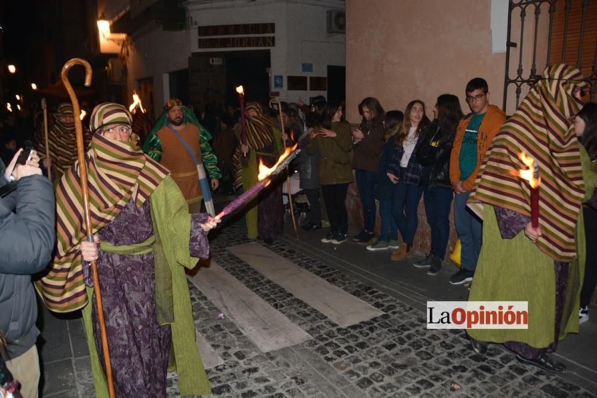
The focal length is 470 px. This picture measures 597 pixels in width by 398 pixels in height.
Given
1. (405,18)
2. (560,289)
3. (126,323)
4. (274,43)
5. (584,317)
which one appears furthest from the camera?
(274,43)

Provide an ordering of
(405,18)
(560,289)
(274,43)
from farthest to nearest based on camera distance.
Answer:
1. (274,43)
2. (405,18)
3. (560,289)

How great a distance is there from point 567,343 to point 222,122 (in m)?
9.81

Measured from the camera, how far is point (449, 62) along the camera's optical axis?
6645 millimetres

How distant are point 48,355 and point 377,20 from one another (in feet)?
21.9

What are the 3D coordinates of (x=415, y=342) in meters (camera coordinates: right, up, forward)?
(1.07, -1.31, 4.32)

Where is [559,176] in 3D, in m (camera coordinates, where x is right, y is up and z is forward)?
(1.99, 0.17, 3.60)

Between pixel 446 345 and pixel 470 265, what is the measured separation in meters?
1.60

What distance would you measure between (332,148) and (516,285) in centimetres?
393

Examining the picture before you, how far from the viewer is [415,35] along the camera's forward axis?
23.4ft

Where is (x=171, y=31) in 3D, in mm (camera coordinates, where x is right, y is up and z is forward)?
(-4283, 5663, 15891)

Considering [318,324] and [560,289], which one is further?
[318,324]

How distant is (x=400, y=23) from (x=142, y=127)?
7427 millimetres

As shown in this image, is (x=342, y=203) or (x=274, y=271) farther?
(x=342, y=203)

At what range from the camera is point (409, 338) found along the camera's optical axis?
440cm

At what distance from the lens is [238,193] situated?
10.6 meters

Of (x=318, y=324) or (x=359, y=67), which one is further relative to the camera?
(x=359, y=67)

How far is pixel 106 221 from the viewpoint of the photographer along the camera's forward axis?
2.98 metres

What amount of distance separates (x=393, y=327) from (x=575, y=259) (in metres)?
1.72

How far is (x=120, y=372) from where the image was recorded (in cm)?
312

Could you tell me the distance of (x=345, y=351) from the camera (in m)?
4.23

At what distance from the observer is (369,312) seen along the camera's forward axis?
4.97 metres

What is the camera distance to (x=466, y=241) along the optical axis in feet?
18.1
